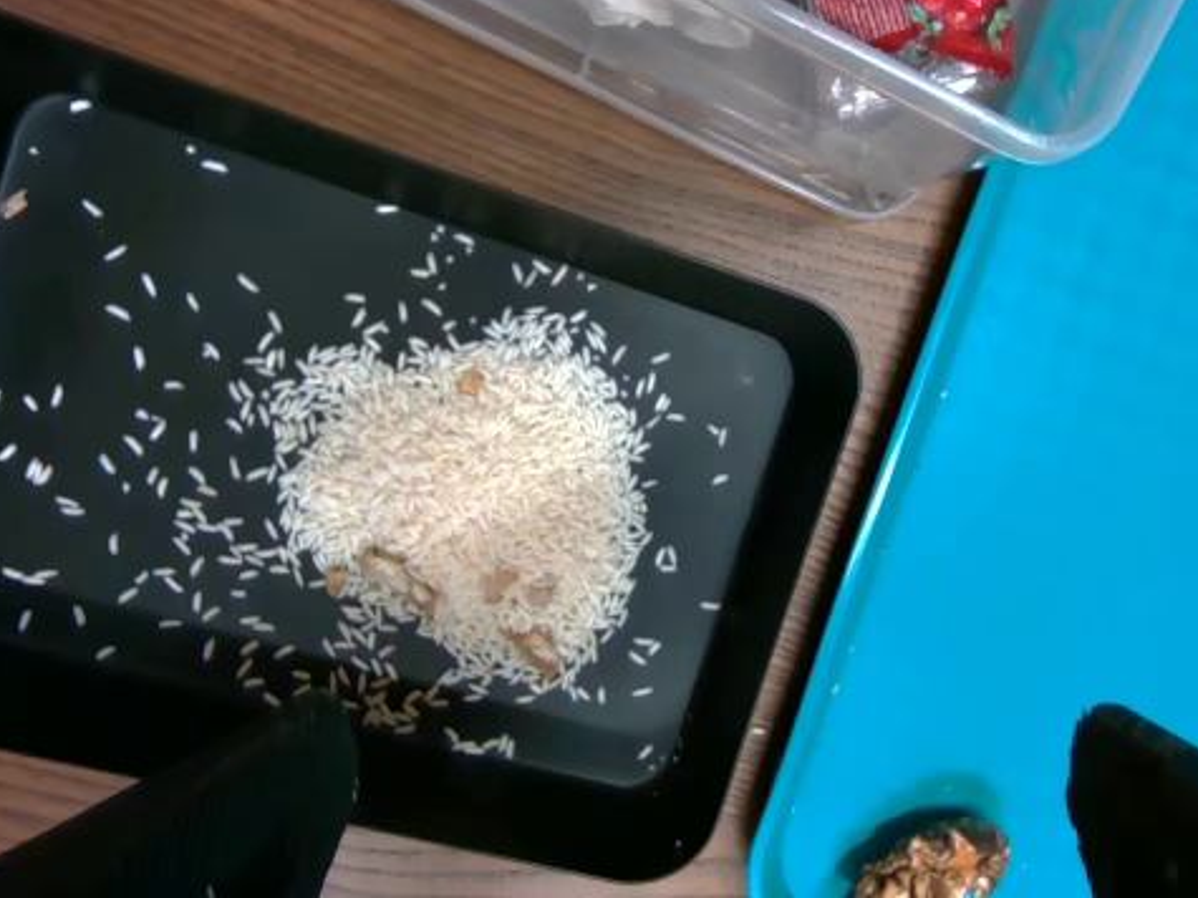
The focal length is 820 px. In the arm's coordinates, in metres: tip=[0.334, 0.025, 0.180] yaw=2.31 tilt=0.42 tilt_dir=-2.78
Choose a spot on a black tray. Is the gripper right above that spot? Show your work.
Black tray: pixel (566, 808)
Going straight down, the gripper lands at: (624, 510)
Offset right in the picture ≈ -0.019 m
Offset up in the picture ≈ -0.100 m
Picture right, in the arm's axes = (cos(yaw), sin(yaw)) = (cos(2.31), sin(2.31)) = (-0.674, 0.739)
Picture up, in the arm's axes = (-sin(yaw), cos(yaw)) = (-0.739, -0.674)
Move = offset right × picture right + offset up × picture up = -0.019 × (-0.674, 0.739) + (-0.100) × (-0.739, -0.674) = (0.087, 0.053) m
New position = tip + move = (0.334, 0.025) + (0.087, 0.053) = (0.421, 0.078) m
Distance to move = √(0.087² + 0.053²) = 0.102 m
Lined up (within 0.02 m)? 0.102 ≥ 0.02, so no
